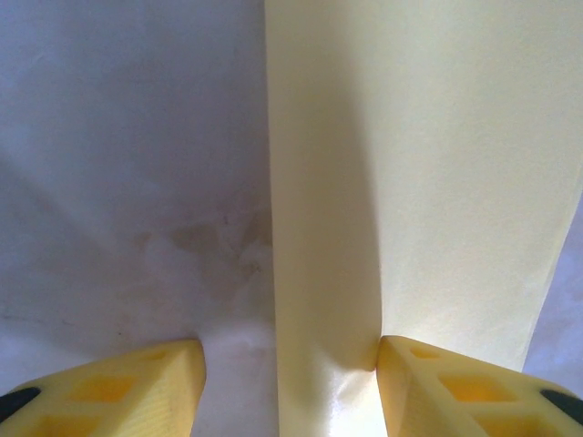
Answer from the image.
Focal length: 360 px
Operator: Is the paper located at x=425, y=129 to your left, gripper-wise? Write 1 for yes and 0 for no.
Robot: 0
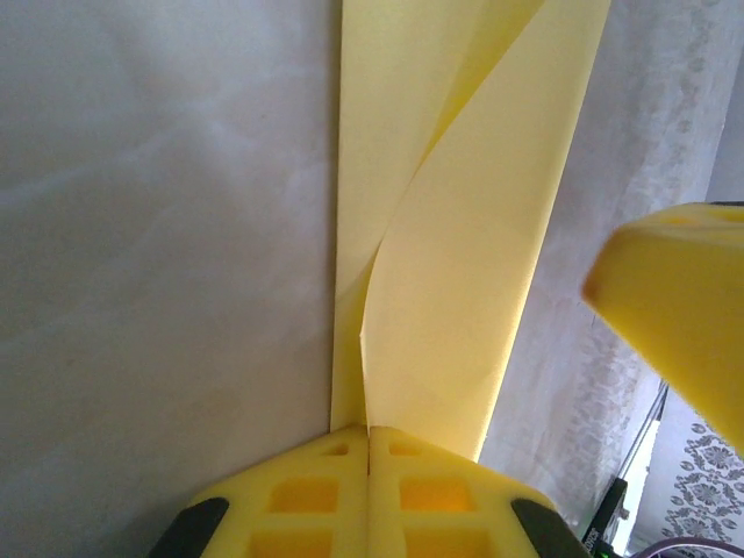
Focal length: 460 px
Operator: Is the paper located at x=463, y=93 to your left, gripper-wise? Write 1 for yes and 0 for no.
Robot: 0
